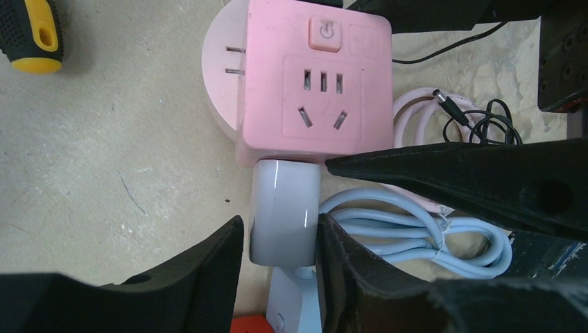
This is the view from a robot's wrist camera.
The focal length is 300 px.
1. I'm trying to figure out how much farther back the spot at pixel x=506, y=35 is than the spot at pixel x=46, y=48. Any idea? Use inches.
3.5
